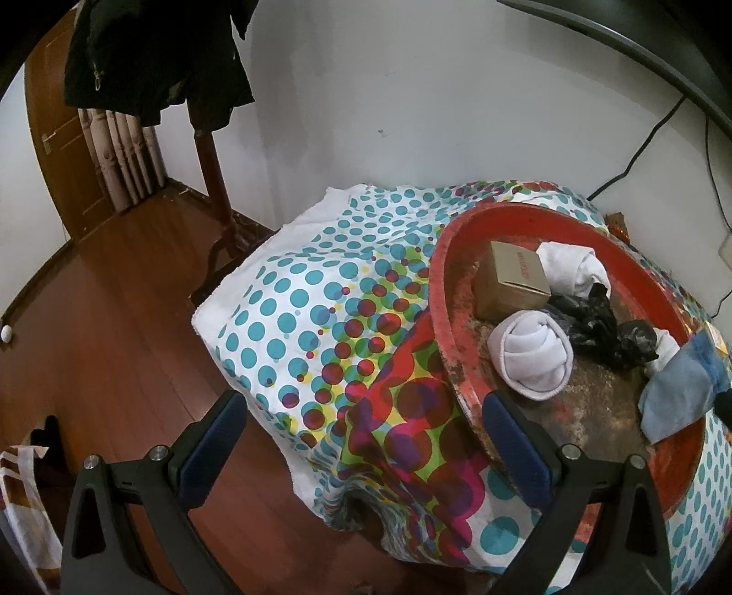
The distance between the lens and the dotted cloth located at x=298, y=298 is 35 cm.
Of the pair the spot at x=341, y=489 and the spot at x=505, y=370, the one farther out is the spot at x=341, y=489.
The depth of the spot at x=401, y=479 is 15 cm.
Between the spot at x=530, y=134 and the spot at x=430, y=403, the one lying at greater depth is the spot at x=530, y=134.
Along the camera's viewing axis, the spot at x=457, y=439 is 14 cm out.
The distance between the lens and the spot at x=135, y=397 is 73 cm.
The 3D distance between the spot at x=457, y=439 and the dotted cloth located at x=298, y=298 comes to 26 cm.
